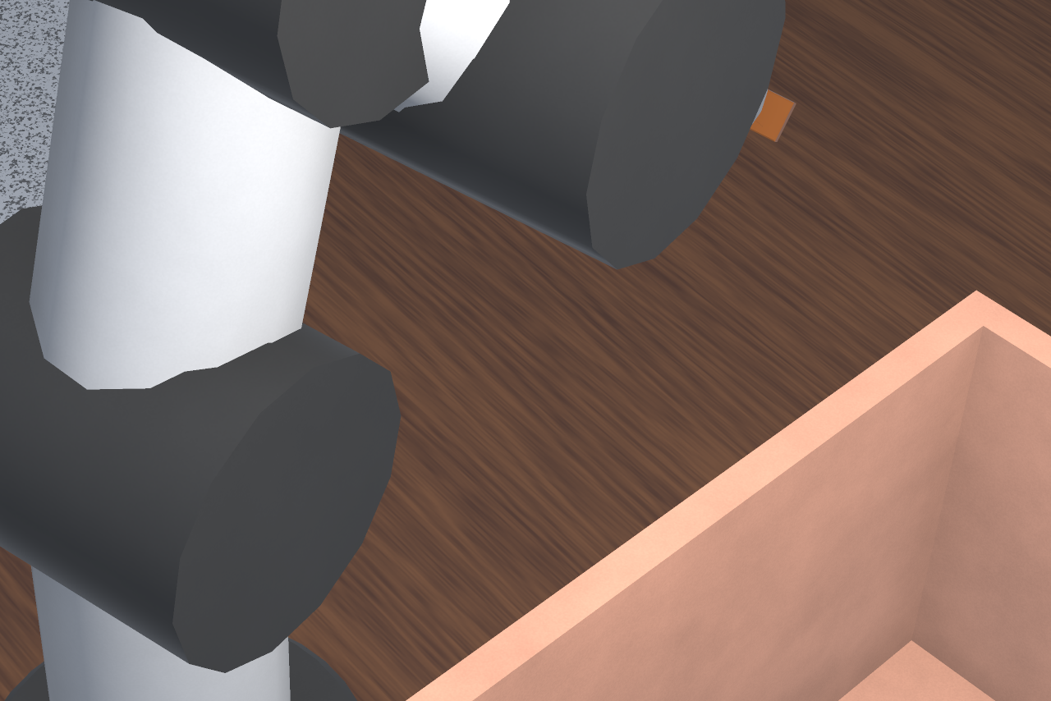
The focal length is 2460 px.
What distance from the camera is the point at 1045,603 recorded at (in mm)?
899

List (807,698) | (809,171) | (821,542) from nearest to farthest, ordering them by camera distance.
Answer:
(821,542)
(807,698)
(809,171)

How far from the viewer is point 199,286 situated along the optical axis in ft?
2.276

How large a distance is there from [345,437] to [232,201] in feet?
0.317

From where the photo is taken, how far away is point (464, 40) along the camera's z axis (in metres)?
0.685

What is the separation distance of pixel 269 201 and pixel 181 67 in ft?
0.161

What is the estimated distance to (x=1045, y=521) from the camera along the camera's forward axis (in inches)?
34.58

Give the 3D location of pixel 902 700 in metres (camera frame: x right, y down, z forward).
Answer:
(0.145, 0.135, 0.945)

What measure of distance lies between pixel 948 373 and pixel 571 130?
0.232m

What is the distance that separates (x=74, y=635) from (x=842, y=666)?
11.97 inches

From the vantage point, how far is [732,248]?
3.753 feet

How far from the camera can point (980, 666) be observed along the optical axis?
3.096ft

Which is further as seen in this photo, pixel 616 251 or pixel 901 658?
pixel 901 658

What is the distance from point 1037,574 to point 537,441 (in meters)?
0.239

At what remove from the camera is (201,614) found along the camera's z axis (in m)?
0.718

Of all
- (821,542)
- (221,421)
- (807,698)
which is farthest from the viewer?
(807,698)

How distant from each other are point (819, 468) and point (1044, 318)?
335 mm

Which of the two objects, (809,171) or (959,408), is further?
(809,171)

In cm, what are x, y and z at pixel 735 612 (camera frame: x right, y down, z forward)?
(7.1, 8.8, 82.9)

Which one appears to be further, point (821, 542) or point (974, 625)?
point (974, 625)

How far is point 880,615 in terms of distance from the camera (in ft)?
3.048

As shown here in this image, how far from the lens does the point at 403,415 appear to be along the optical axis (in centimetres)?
105.3

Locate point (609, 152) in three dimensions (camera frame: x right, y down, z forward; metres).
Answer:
(0.023, -0.055, 0.685)
